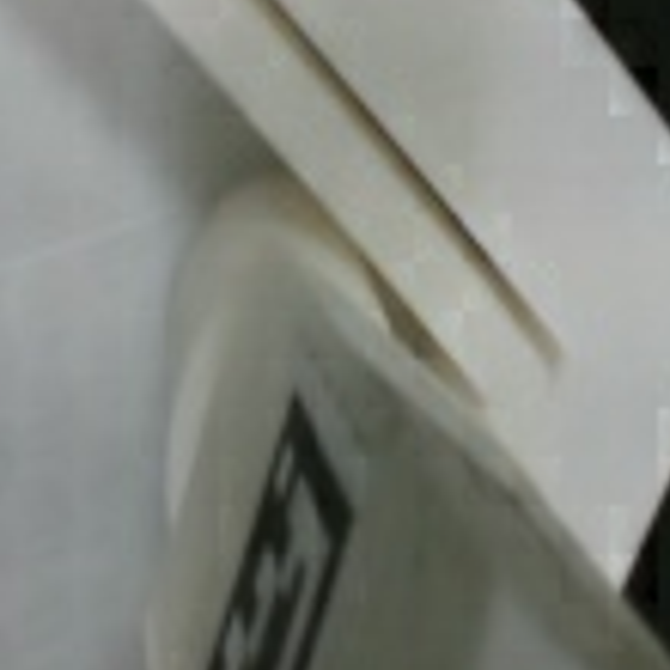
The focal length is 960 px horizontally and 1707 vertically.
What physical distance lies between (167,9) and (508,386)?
52 mm

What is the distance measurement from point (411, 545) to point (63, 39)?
9.5 centimetres

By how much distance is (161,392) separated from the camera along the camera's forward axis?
0.148 metres

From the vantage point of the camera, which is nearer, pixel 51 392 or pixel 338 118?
pixel 338 118

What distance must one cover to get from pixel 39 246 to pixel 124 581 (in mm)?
33

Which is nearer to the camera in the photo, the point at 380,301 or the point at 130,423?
the point at 380,301

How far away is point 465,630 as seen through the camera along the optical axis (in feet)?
0.187

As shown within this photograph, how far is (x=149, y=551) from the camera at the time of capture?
0.153 metres

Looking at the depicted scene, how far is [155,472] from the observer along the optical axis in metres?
0.150

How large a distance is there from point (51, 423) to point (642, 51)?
9.8 cm

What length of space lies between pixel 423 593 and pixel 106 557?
0.335 ft

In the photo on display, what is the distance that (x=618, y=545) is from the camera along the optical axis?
0.442 feet

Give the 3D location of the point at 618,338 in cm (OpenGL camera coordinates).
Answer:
(3.8, 0.0, -12.9)

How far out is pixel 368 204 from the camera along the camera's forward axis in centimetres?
12.0

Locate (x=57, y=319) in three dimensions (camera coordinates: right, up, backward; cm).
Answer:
(-4.1, 0.1, -14.3)

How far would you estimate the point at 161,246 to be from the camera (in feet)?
0.471

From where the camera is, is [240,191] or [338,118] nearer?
[338,118]

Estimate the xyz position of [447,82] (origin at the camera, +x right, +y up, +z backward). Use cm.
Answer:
(1.4, 1.8, -11.8)

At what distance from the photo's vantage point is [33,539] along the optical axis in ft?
0.489

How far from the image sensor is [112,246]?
0.142m
